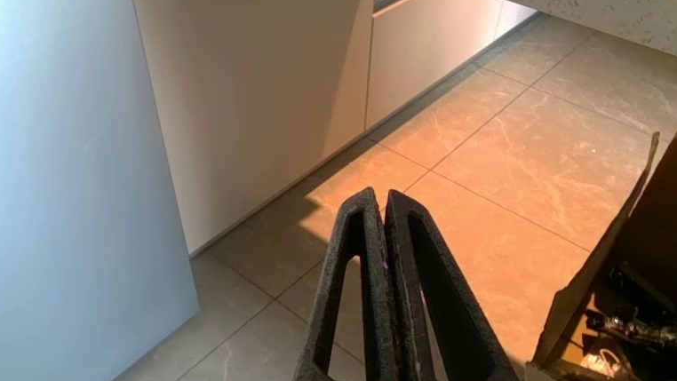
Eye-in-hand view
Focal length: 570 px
Distance of pixel (489, 27) from the lens?
1.781 m.
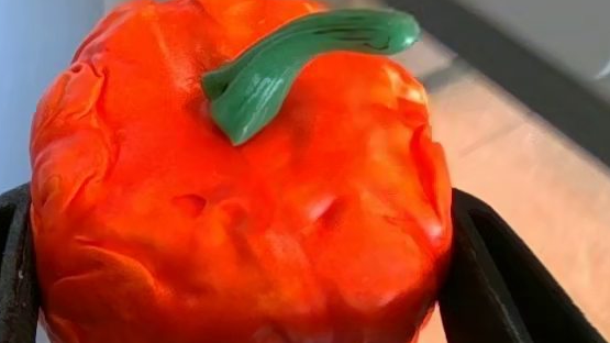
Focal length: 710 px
Distance of pixel (591, 106) from the lens?
0.348 m.
